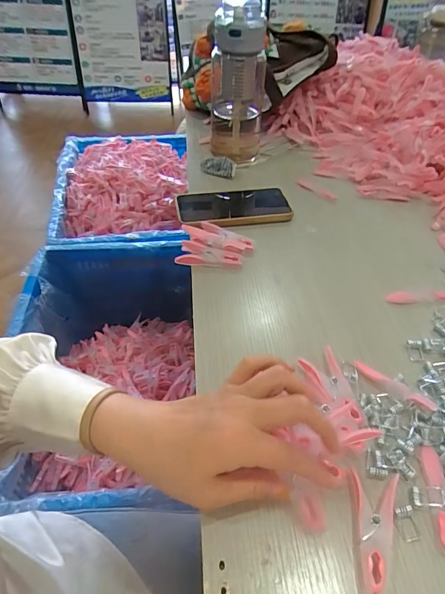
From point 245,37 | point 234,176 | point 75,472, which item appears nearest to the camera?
point 245,37

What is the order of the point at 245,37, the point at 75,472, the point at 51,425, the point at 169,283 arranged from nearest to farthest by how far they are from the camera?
the point at 51,425 → the point at 245,37 → the point at 75,472 → the point at 169,283

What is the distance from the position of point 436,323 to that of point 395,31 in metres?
2.383

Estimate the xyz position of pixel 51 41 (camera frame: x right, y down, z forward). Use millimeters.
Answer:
(-994, -1477, 2353)

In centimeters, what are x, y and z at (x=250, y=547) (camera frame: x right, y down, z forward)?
(2.0, 17.3, 25.6)

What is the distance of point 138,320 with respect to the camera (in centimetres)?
114.3

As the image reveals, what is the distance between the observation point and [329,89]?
0.766 meters

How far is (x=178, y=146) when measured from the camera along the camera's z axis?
4.947 feet

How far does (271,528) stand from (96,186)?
114.3 centimetres

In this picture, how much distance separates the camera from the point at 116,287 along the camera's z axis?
3.548 ft

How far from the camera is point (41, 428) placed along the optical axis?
0.288 metres

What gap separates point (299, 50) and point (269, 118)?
0.125 metres

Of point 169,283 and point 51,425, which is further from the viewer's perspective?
point 169,283

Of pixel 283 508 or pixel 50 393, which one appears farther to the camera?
pixel 50 393

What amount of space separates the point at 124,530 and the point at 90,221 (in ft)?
2.939

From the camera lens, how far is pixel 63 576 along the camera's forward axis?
0.356 meters

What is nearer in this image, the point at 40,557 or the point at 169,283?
the point at 40,557

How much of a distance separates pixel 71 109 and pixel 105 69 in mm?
316

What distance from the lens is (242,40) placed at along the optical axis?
518mm

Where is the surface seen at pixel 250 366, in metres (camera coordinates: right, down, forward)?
(0.022, 0.053, 0.288)

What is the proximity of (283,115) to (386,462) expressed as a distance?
65.7cm

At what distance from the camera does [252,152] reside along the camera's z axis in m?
0.637

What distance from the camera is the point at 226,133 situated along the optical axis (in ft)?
2.101
